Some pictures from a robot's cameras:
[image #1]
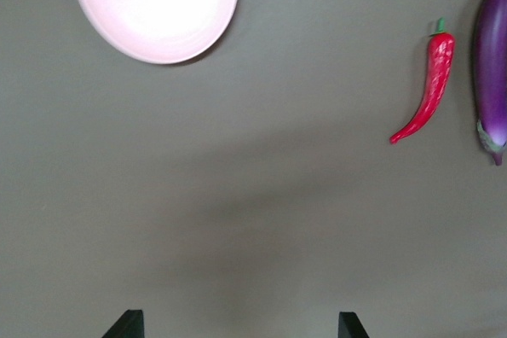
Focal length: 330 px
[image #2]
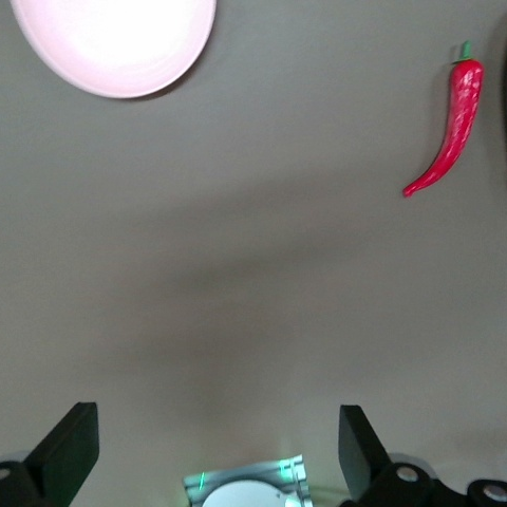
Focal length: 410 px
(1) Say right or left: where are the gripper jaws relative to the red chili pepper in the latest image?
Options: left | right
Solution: left
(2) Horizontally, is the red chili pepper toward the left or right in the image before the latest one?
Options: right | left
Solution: right
